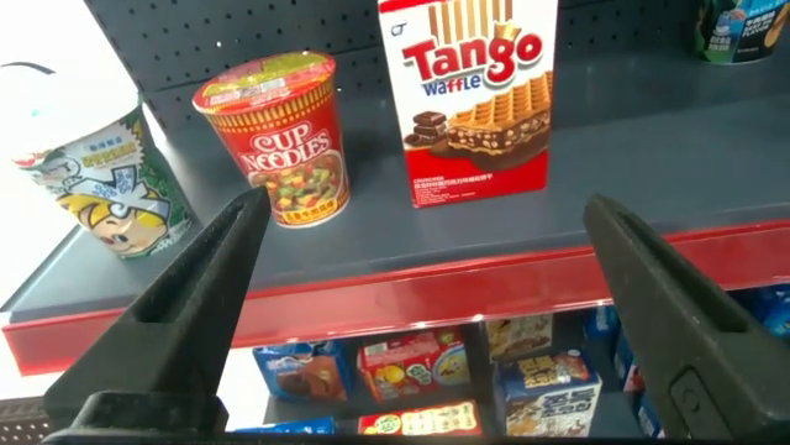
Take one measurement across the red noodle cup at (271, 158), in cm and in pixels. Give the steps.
True size: about 12.2 cm
Edges: (261, 60), (279, 224)
Size in the image = sqrt((279 - 261)^2 + (224 - 60)^2) = 165 px
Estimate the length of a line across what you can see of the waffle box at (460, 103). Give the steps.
True size: about 9.7 cm
Edges: (395, 103), (551, 103)
Size in the image = 551 - 395 = 156 px
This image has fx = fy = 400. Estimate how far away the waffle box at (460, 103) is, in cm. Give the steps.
Distance = focal length * true size / size in the image = 400 * 9.7 / 156 = 24.9 cm
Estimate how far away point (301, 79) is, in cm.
25.4
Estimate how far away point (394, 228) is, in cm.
28.8
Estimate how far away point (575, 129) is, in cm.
34.9
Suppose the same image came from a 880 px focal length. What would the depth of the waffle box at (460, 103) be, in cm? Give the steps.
Distance = focal length * true size / size in the image = 880 * 9.7 / 156 = 54.7 cm
